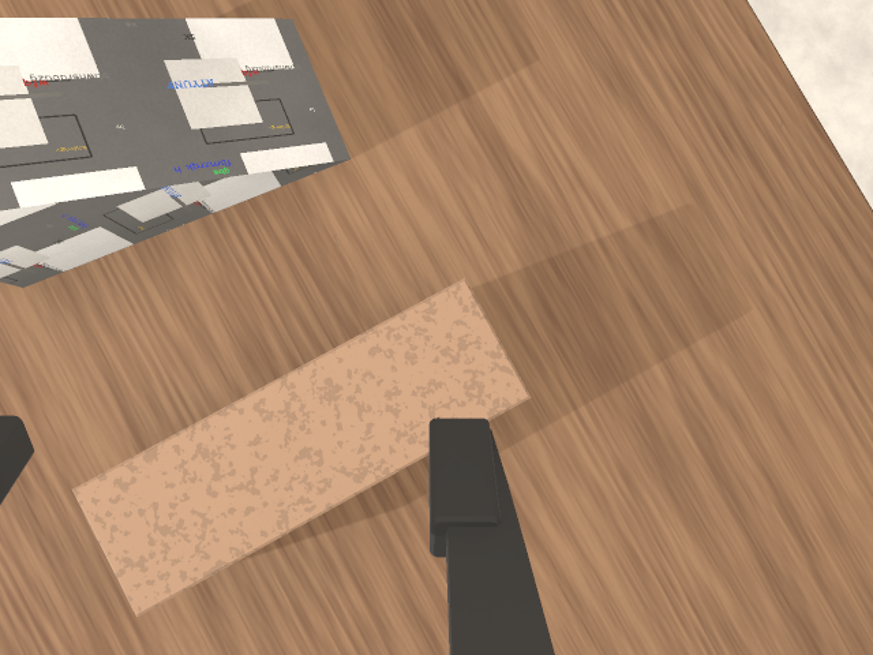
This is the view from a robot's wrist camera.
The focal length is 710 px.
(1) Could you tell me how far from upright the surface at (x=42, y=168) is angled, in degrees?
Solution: 55
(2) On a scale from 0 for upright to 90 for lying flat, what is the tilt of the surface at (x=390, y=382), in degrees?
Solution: 90
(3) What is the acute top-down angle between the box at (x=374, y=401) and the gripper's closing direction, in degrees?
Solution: 29
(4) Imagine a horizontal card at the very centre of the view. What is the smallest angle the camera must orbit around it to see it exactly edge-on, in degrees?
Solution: 85
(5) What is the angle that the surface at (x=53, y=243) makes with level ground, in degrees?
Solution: 90
